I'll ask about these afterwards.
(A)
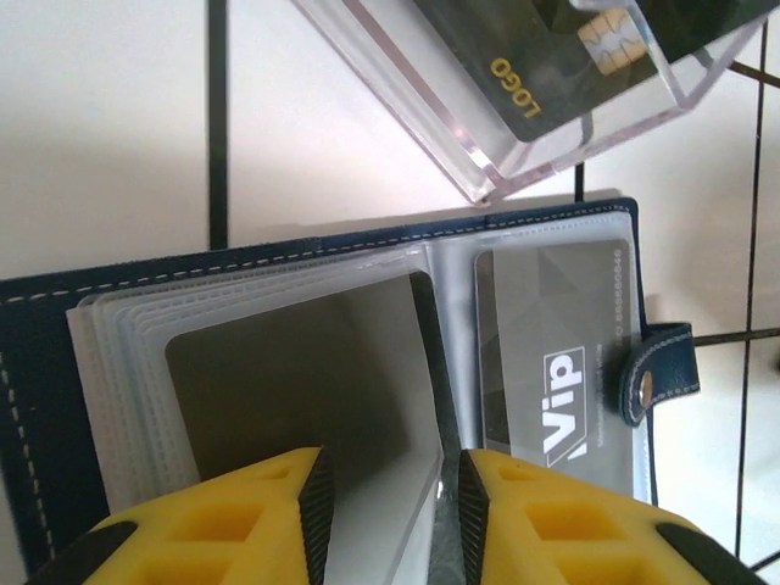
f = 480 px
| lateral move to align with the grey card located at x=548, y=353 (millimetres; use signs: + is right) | 39 |
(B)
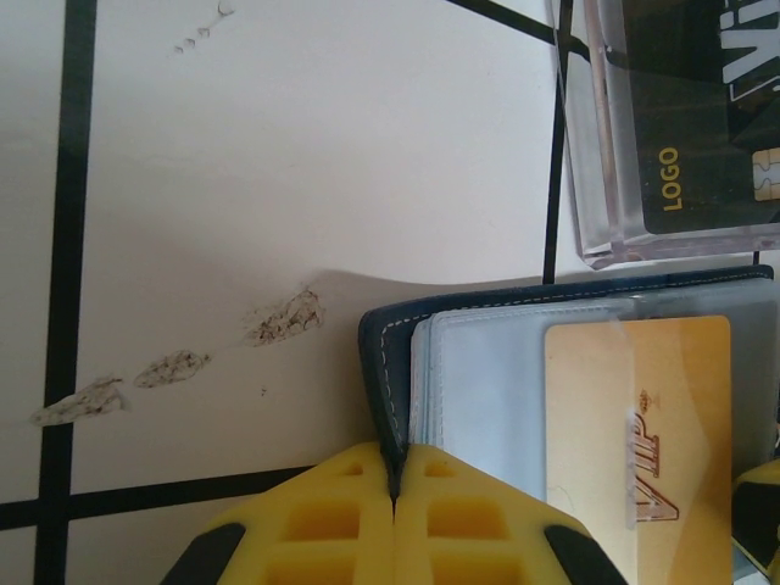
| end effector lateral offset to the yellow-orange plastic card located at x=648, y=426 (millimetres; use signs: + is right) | 60 |
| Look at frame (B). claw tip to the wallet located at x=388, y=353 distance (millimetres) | 23 |
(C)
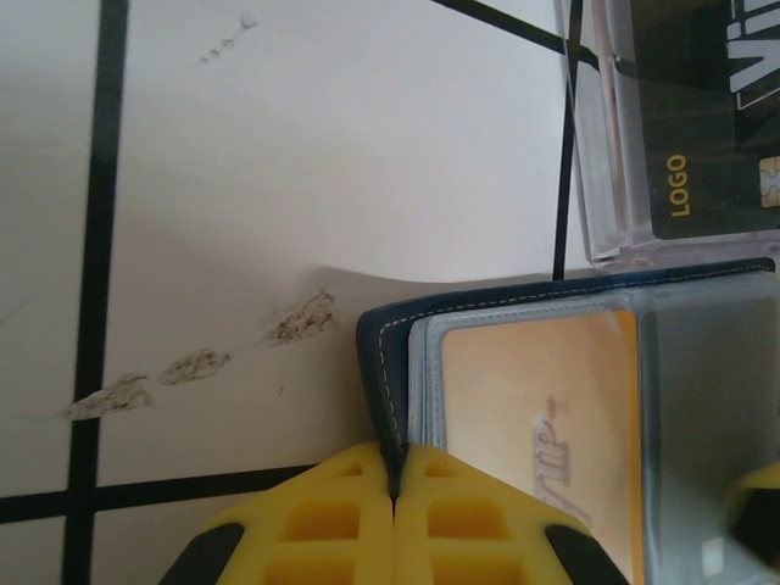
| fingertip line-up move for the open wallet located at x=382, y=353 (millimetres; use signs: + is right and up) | -3, 21 |
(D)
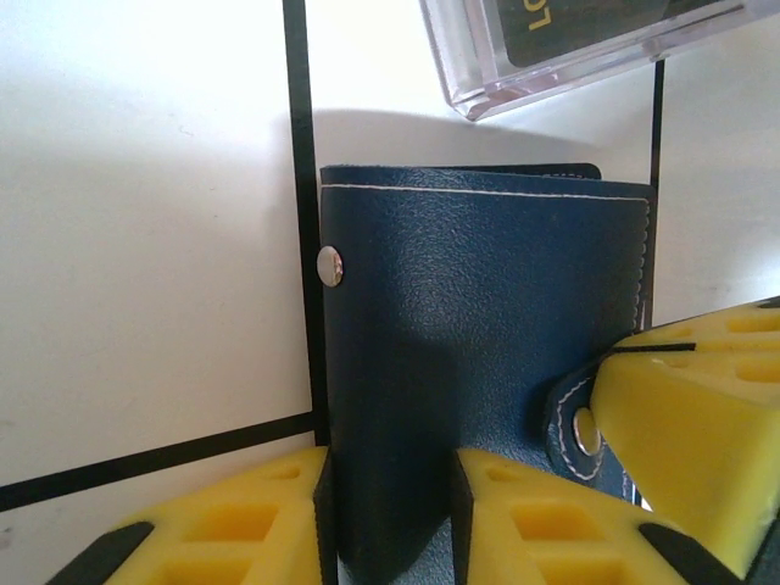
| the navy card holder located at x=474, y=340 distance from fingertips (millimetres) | 31 |
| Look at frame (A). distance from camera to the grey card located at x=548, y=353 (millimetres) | 121 |
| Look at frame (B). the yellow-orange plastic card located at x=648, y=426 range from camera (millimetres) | 114 |
